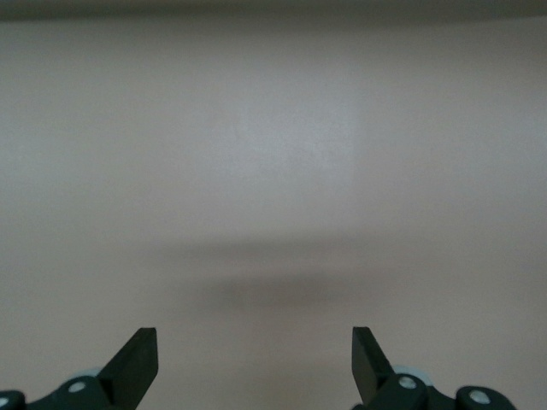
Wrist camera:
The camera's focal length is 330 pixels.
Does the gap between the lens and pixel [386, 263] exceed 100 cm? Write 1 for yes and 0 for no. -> 0
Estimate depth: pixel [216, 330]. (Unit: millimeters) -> Pixel [216, 330] appears at a camera distance of 571 mm.
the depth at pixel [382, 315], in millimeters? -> The camera is separated from pixel [382, 315] by 568 mm.
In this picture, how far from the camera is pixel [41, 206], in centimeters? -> Pixel [41, 206] appears at a camera distance of 55.5 cm.
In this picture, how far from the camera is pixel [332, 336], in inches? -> Pixel [332, 336] lies at roughly 22.5 in from the camera.
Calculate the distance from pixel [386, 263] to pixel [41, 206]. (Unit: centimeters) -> Measured in 3D, the distance from pixel [386, 263] to pixel [41, 206] is 59.3 cm.
